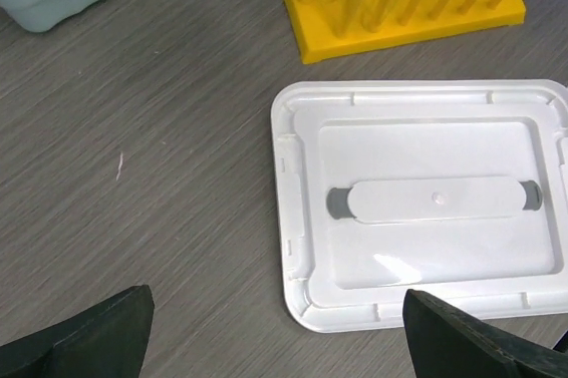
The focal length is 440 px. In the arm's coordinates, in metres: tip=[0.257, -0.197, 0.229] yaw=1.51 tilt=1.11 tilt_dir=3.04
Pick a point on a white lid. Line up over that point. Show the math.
White lid: pixel (420, 159)
Spot straight below the gripper: (256, 325)
Gap right in the picture ≈ 0.148 m
Gap up in the picture ≈ 0.149 m
Picture right, in the arm's axes = (cos(yaw), sin(yaw)) = (cos(1.51), sin(1.51)) = (0.061, 0.998)
Picture up, in the arm's axes = (-sin(yaw), cos(yaw)) = (-0.998, 0.061)
Move = gap right × picture right + gap up × picture up = 0.148 × (0.061, 0.998) + 0.149 × (-0.998, 0.061) = (-0.140, 0.157) m
Target = tip + move = (0.257, -0.197) + (-0.140, 0.157) = (0.117, -0.040) m
Distance to move = √((-0.140)² + 0.157²) = 0.210 m
Lined up before the move (within 0.02 m)? 0.210 ≥ 0.02, so no
